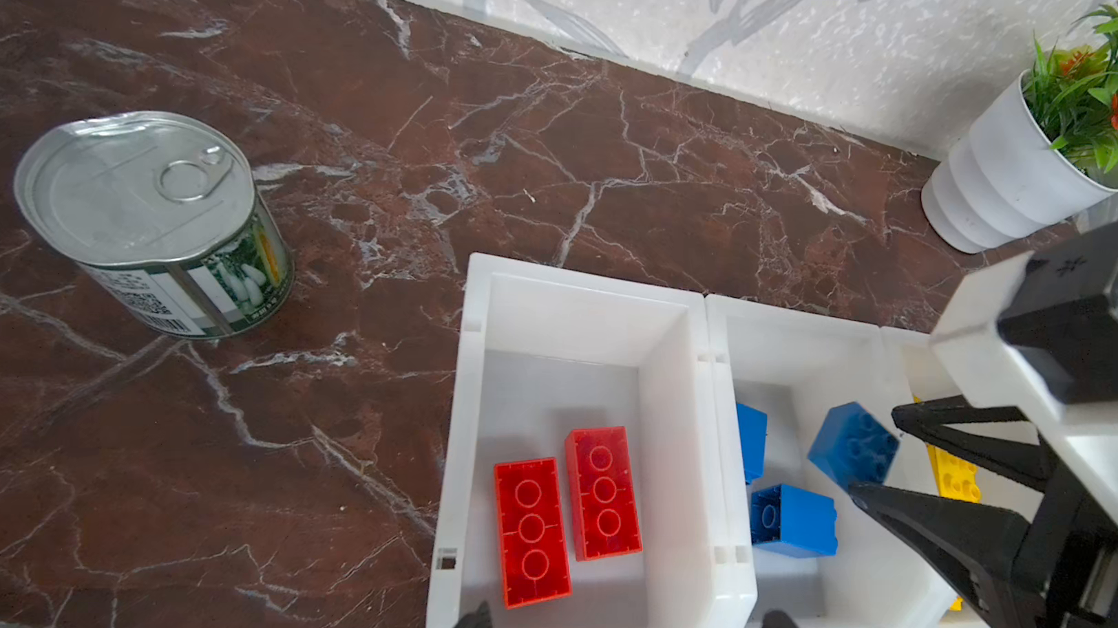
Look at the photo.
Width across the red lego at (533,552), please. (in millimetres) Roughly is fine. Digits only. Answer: 31
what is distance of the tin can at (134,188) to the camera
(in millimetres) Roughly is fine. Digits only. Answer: 194
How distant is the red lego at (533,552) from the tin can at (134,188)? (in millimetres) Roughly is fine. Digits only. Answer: 227
